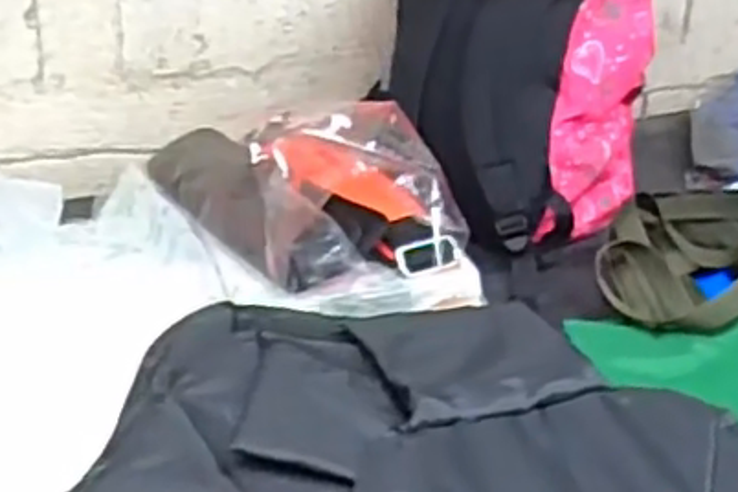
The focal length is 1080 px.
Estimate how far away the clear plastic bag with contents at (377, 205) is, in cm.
89.9
